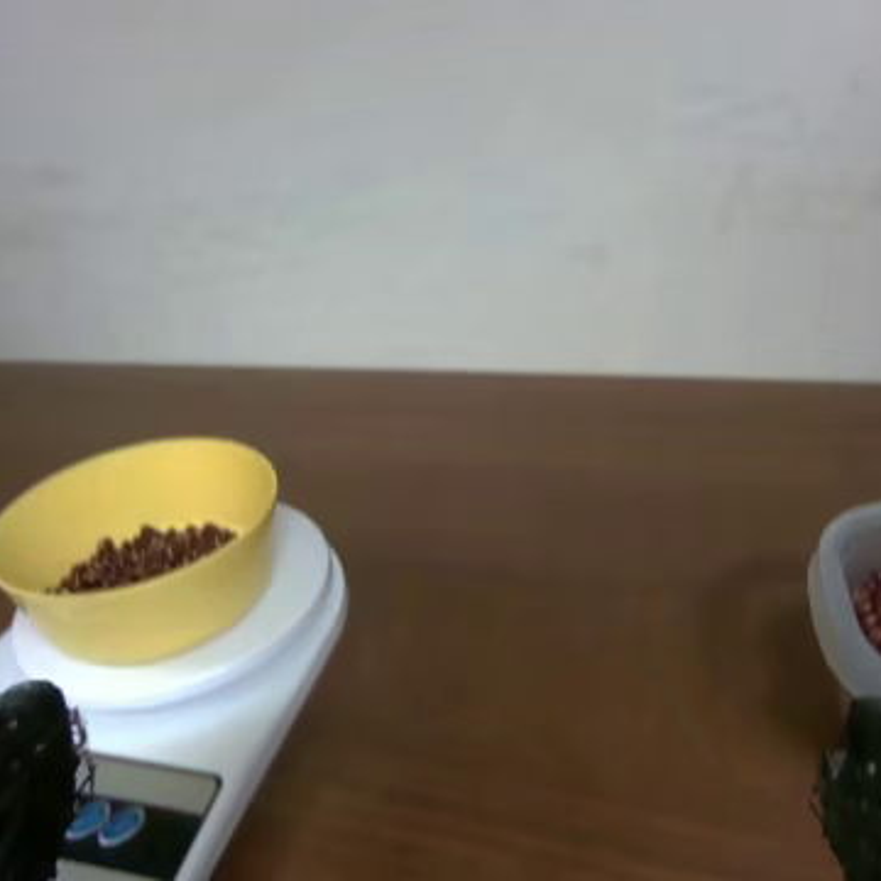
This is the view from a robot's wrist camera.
> Is more or less of the pale yellow bowl at (182,480) found on the photo's right half than on its left half?
Less.
> Is the claim 'the pale yellow bowl at (182,480) is not on the left side of the photo' correct?
No.
